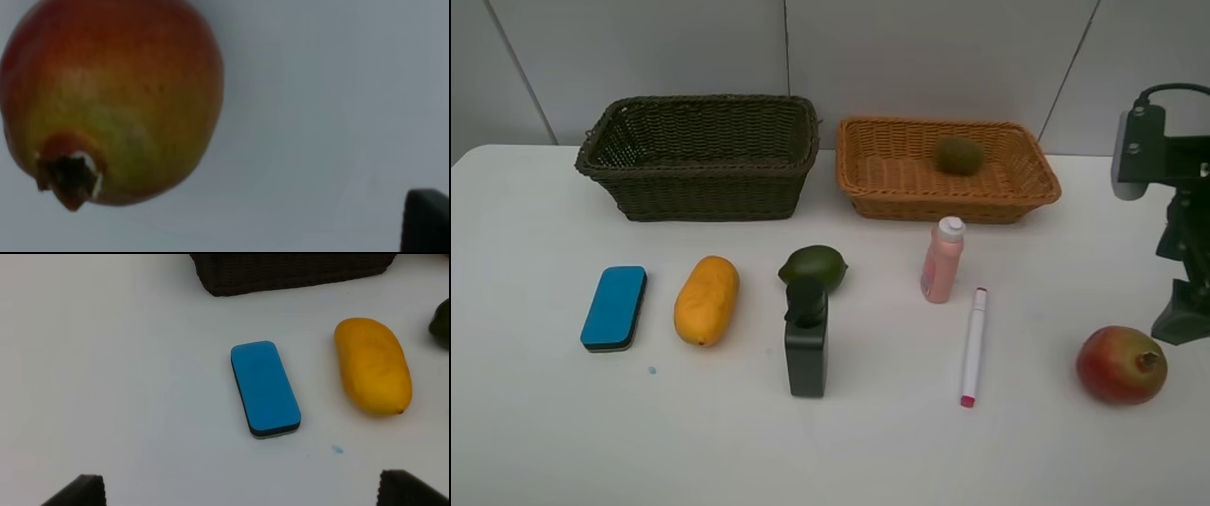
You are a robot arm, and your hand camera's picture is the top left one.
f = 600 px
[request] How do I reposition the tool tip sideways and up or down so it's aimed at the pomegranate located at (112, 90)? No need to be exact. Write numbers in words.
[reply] two centimetres to the left; zero centimetres up
